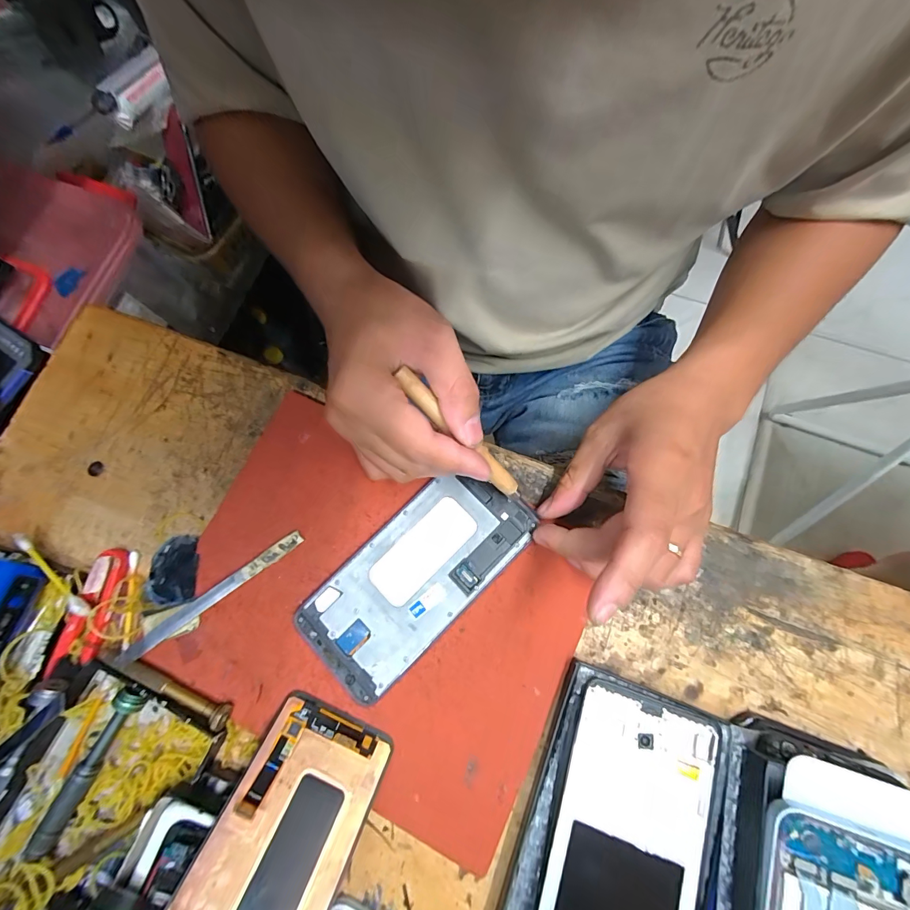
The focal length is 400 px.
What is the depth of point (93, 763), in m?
0.224
